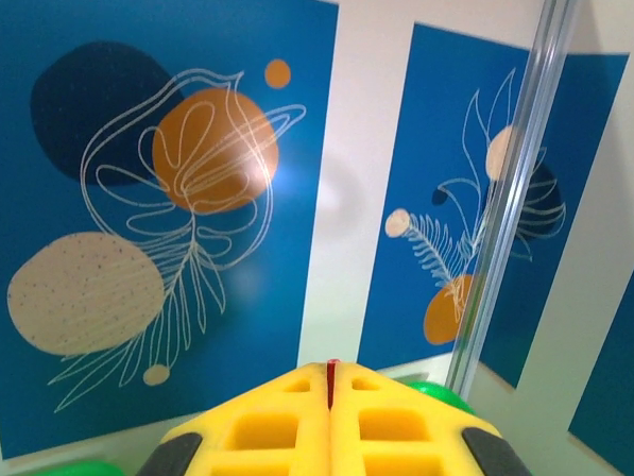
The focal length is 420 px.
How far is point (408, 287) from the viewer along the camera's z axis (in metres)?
0.78

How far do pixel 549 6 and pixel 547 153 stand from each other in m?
0.24

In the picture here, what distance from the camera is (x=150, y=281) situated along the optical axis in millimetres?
557

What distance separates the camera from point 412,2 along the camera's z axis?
0.58 m

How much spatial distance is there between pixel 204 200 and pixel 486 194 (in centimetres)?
52.3

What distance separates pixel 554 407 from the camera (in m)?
0.74

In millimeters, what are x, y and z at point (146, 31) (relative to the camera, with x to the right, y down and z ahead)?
(-188, -227, 455)

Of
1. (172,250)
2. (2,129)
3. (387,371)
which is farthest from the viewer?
(387,371)

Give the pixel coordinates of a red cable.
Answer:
[330, 373]

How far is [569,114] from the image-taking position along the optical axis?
2.251 ft

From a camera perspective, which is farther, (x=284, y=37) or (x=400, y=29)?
(x=400, y=29)

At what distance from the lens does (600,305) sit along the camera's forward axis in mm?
663

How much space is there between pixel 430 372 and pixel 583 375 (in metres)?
0.30

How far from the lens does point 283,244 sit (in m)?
0.63

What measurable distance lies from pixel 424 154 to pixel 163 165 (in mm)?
405

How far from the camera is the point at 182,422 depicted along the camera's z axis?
0.66 metres

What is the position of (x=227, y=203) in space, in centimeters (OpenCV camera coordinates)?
(-12.0, -4.7, 56.6)

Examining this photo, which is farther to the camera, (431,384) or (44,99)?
(431,384)
